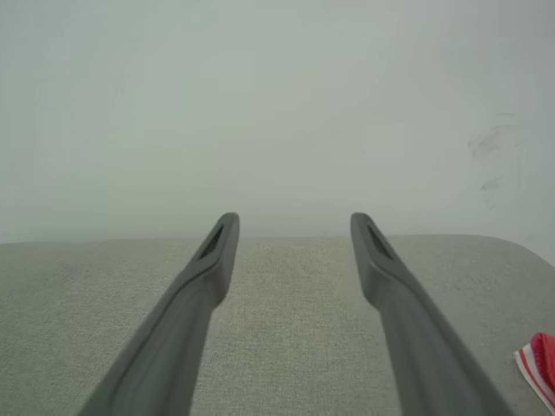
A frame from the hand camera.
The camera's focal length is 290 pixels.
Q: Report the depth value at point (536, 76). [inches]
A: 18.6 inches from the camera.
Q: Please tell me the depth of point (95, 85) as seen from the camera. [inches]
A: Its depth is about 22.8 inches.
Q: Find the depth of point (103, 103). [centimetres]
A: 59.3 centimetres, roughly.
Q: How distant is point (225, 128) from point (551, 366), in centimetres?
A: I get 57.8 centimetres.
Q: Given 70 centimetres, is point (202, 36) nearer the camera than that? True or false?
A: true
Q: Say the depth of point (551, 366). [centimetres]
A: I'd say 20.7 centimetres.
